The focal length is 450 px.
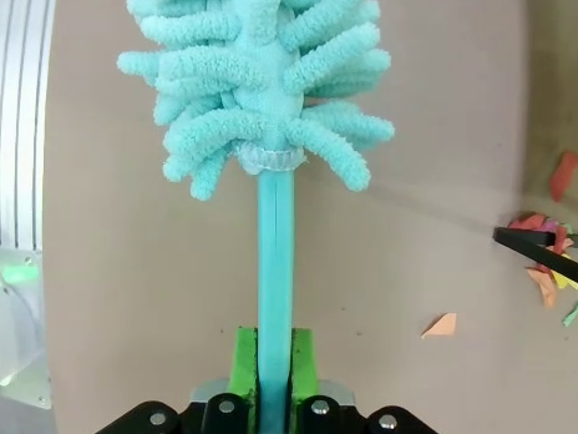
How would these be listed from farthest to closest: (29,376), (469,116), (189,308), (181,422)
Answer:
(29,376) > (189,308) > (469,116) > (181,422)

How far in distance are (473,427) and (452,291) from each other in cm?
14.7

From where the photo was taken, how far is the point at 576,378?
0.370 m

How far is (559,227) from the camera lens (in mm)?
344

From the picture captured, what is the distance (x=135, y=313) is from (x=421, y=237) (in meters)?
0.253

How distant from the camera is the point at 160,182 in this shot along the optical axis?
355 millimetres

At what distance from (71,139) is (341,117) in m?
0.315

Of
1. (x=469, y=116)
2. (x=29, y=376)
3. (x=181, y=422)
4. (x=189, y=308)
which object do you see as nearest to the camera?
(x=181, y=422)

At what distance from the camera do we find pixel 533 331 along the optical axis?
364 millimetres

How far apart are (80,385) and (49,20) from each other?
1.429 ft

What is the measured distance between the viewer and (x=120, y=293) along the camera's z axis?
37.1 centimetres

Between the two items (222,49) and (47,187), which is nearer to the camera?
(222,49)

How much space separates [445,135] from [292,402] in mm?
287

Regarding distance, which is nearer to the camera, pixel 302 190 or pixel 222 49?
pixel 222 49

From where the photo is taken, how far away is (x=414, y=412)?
37.8cm

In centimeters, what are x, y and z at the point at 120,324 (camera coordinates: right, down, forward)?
(-15.0, 9.7, 37.6)

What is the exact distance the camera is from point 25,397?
53.9 cm

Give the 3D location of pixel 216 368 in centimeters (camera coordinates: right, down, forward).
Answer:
(-6.3, 13.4, 37.7)

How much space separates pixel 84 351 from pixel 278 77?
1.223 ft

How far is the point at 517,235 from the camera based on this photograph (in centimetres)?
32.8

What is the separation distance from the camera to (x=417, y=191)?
349 mm

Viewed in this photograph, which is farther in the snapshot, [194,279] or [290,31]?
[194,279]

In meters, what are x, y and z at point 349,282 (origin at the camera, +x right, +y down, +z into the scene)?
(0.050, 0.053, 0.362)
